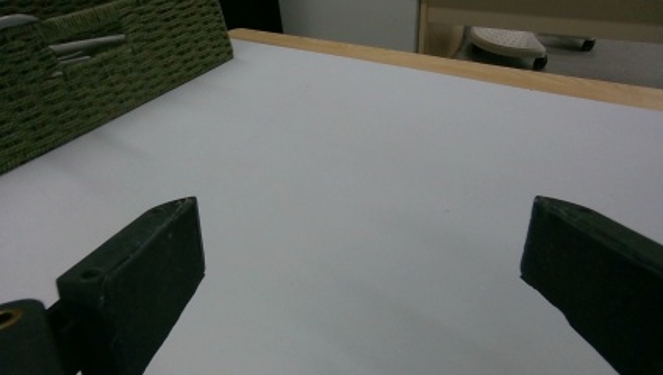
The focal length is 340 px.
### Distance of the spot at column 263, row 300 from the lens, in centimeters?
22.2 centimeters

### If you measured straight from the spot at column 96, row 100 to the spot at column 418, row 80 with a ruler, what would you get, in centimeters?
39.3 centimeters

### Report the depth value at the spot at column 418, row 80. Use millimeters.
425 millimeters

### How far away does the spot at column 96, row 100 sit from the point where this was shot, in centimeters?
40.5 centimeters

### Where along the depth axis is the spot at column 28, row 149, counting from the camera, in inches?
14.5 inches

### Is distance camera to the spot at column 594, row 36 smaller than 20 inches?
Nope

